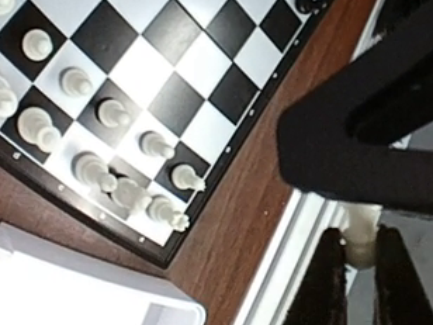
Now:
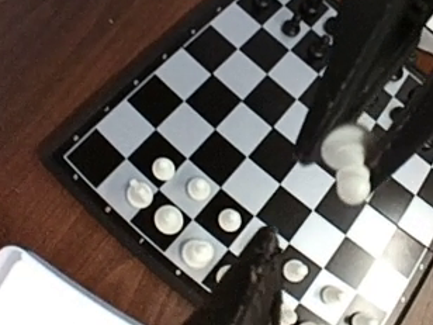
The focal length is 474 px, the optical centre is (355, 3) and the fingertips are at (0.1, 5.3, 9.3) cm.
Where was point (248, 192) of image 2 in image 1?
[62, 4]
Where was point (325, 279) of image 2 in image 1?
[146, 123]
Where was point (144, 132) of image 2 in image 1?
out of view
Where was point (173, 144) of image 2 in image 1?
out of view
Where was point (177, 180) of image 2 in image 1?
out of view
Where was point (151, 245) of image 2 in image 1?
out of view
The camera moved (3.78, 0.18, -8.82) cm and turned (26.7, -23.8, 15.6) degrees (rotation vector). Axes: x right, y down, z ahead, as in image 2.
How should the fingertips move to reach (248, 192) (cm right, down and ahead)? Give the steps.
In image 1: (62, 4)
Lens distortion: too large to triangulate
Depth ≈ 31.7 cm
Right of the camera ≈ -7.7 cm
Down from the camera ≈ 13.5 cm
From the fingertips = (right, down, depth) - fingertips = (-7.7, 13.5, 31.7) - (0.1, 5.3, 9.3) = (-7.8, 8.2, 22.4) cm
Between the fingers? no
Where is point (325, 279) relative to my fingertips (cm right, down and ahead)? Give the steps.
In image 1: (146, 123)
Lens distortion: too large to triangulate
Depth ≈ 30.1 cm
Right of the camera ≈ -2.2 cm
Down from the camera ≈ 19.8 cm
From the fingertips = (right, down, depth) - fingertips = (-2.2, 19.8, 30.1) - (0.1, 5.3, 9.3) = (-2.3, 14.5, 20.8) cm
Between the fingers? no
